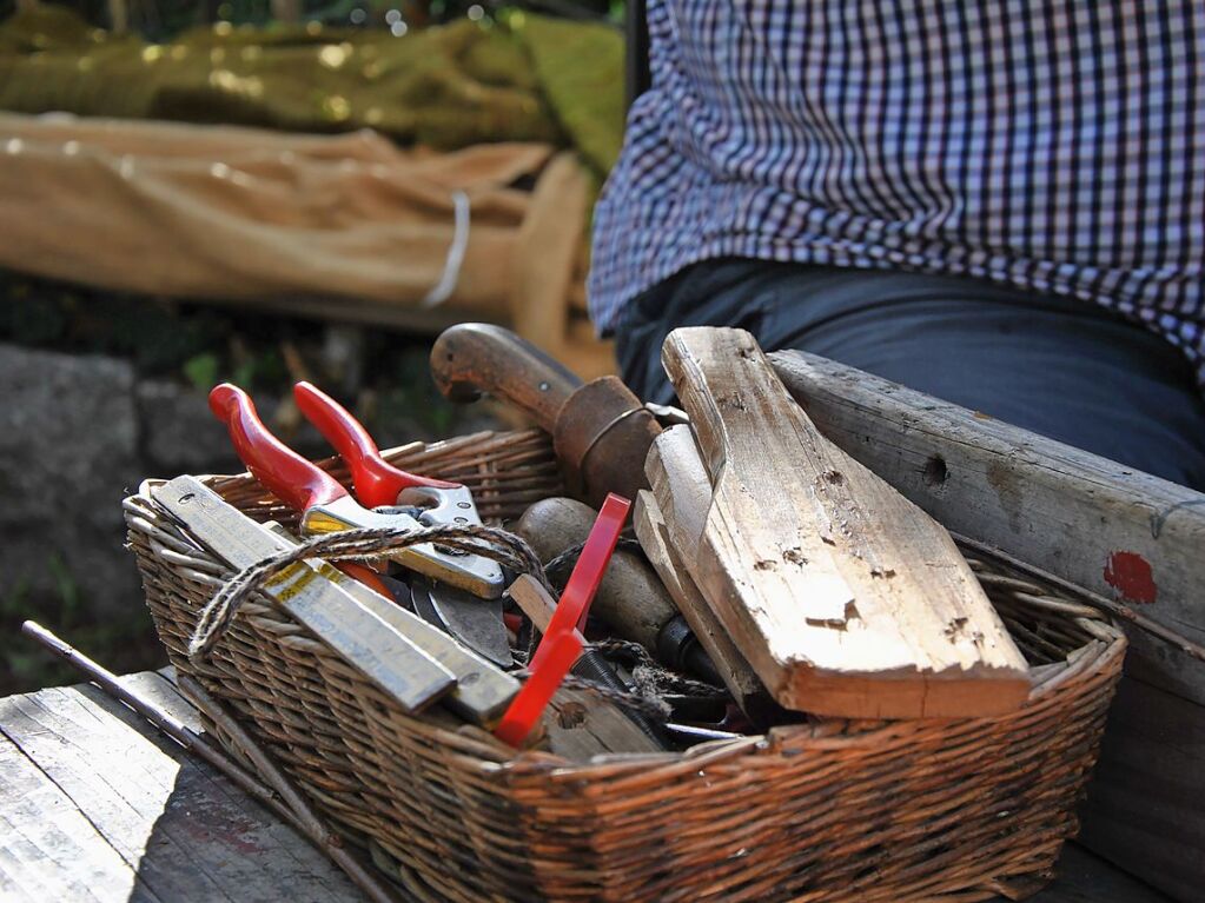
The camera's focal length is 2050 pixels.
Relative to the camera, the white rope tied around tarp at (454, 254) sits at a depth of 2.29 meters.
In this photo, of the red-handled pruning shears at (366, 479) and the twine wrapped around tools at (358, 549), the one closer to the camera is the twine wrapped around tools.
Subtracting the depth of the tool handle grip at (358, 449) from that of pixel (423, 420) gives 1.25 meters.
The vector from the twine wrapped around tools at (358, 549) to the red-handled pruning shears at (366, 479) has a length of 0.18 meters.
